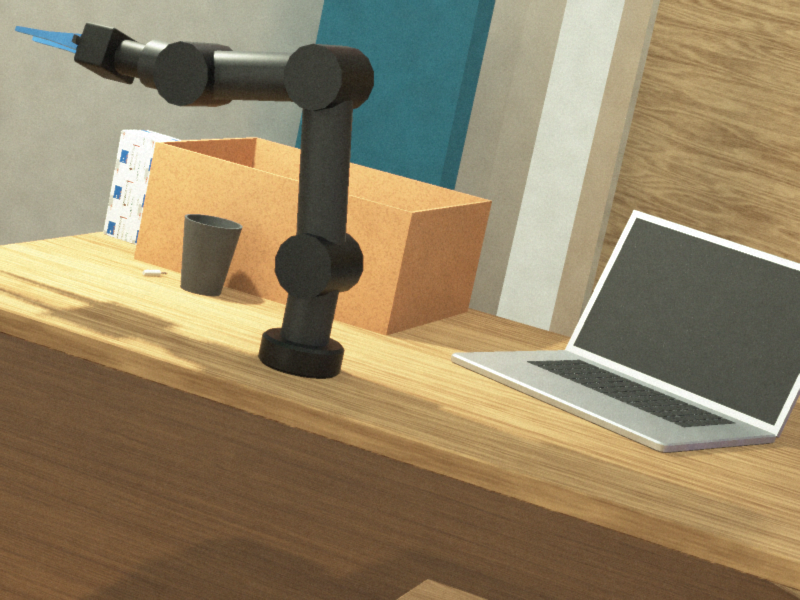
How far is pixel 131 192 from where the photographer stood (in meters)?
2.746

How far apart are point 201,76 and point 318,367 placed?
1.207ft

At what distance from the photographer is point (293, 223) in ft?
8.344

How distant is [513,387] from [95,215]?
338.1 cm

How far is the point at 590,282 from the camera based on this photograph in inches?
260.34

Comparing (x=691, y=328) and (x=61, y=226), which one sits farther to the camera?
(x=61, y=226)

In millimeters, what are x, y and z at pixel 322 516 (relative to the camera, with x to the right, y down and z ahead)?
(-163, 455, 3940)

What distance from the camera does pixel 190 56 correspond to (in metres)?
2.201

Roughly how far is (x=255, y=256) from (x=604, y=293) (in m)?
0.485

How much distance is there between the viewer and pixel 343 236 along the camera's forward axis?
7.210 feet

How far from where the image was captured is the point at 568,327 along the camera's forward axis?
5.647 metres

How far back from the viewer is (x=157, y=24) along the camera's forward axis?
5.483 metres

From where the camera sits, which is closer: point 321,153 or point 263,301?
point 321,153

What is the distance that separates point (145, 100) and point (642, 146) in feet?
6.021

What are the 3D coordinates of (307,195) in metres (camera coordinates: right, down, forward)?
(-0.108, -0.122, 2.180)

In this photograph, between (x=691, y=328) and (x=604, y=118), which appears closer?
(x=691, y=328)

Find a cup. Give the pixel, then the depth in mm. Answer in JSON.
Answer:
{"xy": [207, 253], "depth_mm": 2493}

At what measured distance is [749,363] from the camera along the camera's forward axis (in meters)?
2.422
